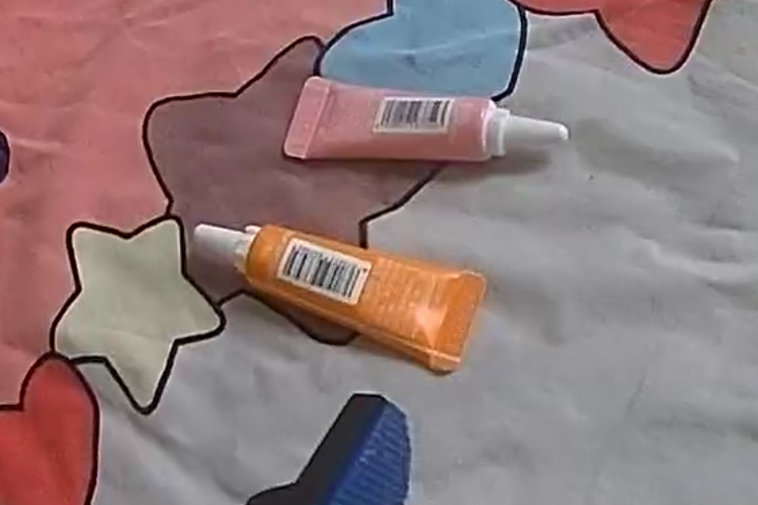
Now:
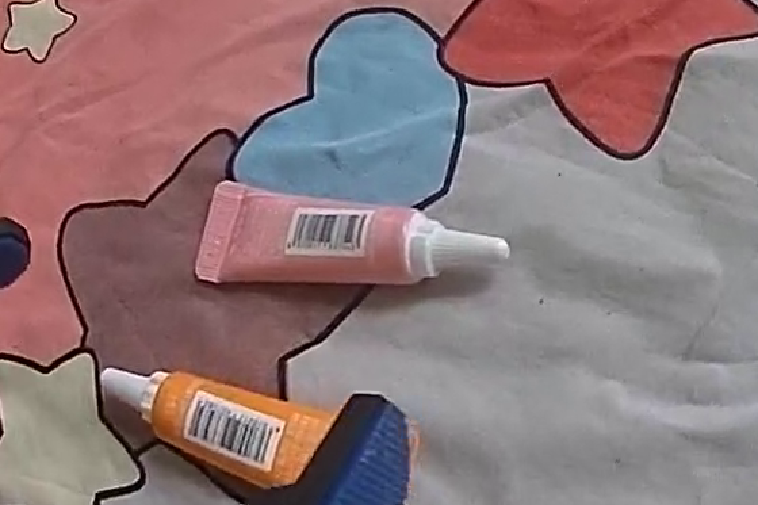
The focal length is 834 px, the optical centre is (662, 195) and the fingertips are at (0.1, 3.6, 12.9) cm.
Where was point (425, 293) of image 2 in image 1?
[492, 170]
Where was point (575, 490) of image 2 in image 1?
[617, 326]
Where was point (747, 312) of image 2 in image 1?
out of view
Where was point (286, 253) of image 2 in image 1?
[374, 132]
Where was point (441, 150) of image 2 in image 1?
[506, 60]
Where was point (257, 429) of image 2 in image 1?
[347, 269]
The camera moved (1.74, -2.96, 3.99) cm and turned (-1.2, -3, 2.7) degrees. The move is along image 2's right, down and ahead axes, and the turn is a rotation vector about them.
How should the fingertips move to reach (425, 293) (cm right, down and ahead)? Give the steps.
In image 1: (492, 170)
Lens distortion: small
With the camera's turn undone = (492, 170) rotated by (1.2, 3, -2.7) degrees = (536, 160)
Disparity in y = 160 − 293 = -133 px
Pixels from centre = 160 − 195 = -35 px
Depth = (focal length × move down − pixels from centre × move ahead) / disparity = (834 × (-2.96) − (-35) × 3.99) / (-133) = (-2468.64 − (-139.65)) / (-133) = -2328.99 / (-133) = 17.5 cm
Right of the camera ≈ -5.2 cm
Down from the camera ≈ 2.1 cm
Offset = (right, down, depth) − fingertips = (-5.2, 2.1, 17.5) − (0.1, 3.6, 12.9) = (-5.3, -1.5, 4.6) cm
Between the fingers? no
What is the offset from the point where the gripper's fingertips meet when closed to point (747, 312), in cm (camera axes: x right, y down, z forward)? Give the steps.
In image 1: out of view, so can't triangulate
Depth ≈ 16.3 cm
Right of the camera = (x − centre x) × depth / focal length = (747 − 662) × 16.3 / 834 = 1.7 cm
Down from the camera = (y − centre y) × depth / focal length = (312 − 195) × 16.3 / 834 = 2.3 cm
Offset = (right, down, depth) − fingertips = (1.7, 2.3, 16.3) − (0.1, 3.6, 12.9) = (1.6, -1.3, 3.4) cm
Between the fingers? no
